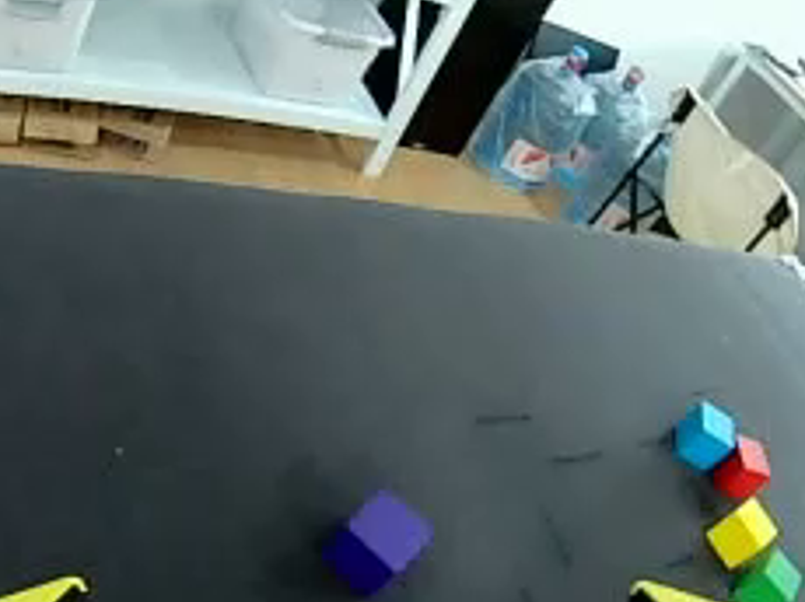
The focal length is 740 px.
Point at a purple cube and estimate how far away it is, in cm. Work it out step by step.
Location: (386, 533)
Edge pixels: (343, 577), (412, 508)
Size in pixels = sqrt((412 - 343)^2 + (577 - 508)^2) = 98 px
Real size: about 4.2 cm
Depth = focal length * real size / size in pixels = 740 * 4.2 / 98 = 31.7 cm
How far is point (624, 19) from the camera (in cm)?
256.6
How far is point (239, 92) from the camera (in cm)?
164.1
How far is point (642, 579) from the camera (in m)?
0.378
